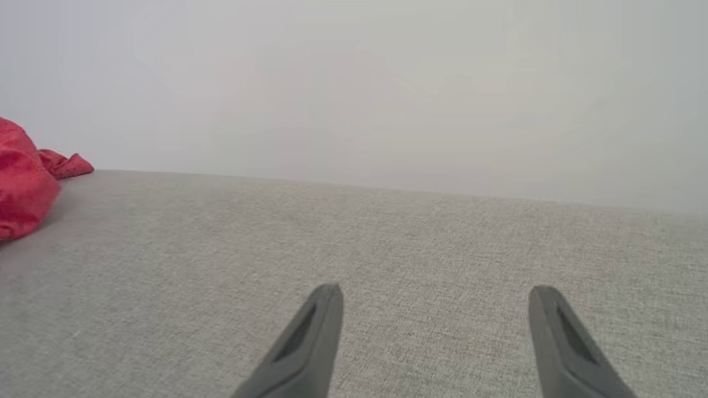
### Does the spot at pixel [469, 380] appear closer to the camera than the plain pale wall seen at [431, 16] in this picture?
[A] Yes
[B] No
[A] Yes

